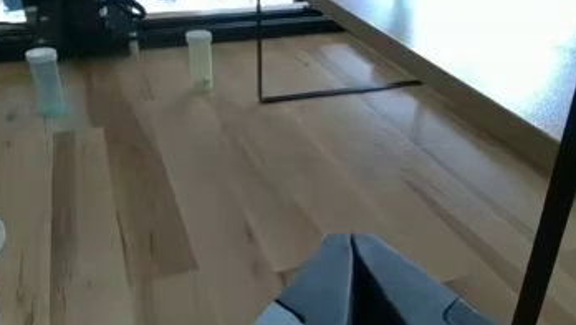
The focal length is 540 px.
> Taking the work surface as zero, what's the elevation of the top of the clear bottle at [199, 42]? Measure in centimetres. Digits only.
5
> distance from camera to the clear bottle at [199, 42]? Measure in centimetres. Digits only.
60
